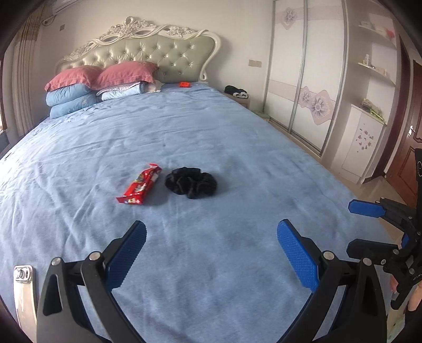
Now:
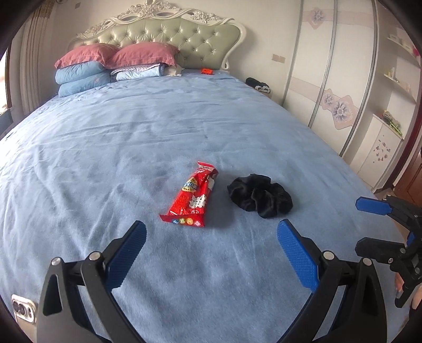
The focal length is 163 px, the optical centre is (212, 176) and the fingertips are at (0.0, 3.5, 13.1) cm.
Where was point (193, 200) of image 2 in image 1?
[138, 187]
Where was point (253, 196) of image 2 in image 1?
[178, 182]
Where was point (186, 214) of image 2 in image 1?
[131, 196]
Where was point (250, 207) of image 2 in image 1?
[179, 191]
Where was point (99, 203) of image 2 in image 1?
[83, 197]
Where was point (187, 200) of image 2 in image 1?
[133, 188]
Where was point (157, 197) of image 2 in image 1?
[119, 189]
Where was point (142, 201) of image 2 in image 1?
[109, 193]
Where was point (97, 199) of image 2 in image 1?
[82, 195]
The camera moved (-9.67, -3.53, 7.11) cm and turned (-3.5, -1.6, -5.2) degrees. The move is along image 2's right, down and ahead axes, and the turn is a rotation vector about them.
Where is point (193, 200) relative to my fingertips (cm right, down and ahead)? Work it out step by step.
Match in image 1: (138, 187)
Lens distortion: too large to triangulate
Depth ≈ 19.1 cm
Right of the camera = (x - centre x) × depth / focal length = (193 - 212) × 19.1 / 163 = -2.2 cm
Down from the camera = (y - centre y) × depth / focal length = (200 - 176) × 19.1 / 163 = 2.8 cm
From the fingertips = (right, down, depth) - fingertips = (-2.2, 2.8, 19.1) - (0.0, 3.5, 13.1) = (-2.2, -0.7, 6.0) cm
Between the fingers? no
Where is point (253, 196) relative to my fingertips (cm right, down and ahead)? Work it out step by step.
Match in image 1: (178, 182)
Lens distortion: small
Corrected for the turn = (178, 182) rotated by (3.5, 1.6, 5.2) degrees = (183, 169)
Shift in x = 183 - 253 = -70 px
Pixels from centre = 183 - 212 = -29 px
Depth = (focal length × move right - pixels from centre × move ahead) / shift = (163 × (-9.67) - (-29) × 7.11) / (-70) = (-1576.21 - (-206.19)) / (-70) = -1370.02 / (-70) = 19.6 cm
Right of the camera ≈ 5.1 cm
Down from the camera ≈ 2.5 cm
From the fingertips = (right, down, depth) - fingertips = (5.1, 2.5, 19.6) - (0.0, 3.5, 13.1) = (5.1, -1.0, 6.5) cm
Between the fingers? no
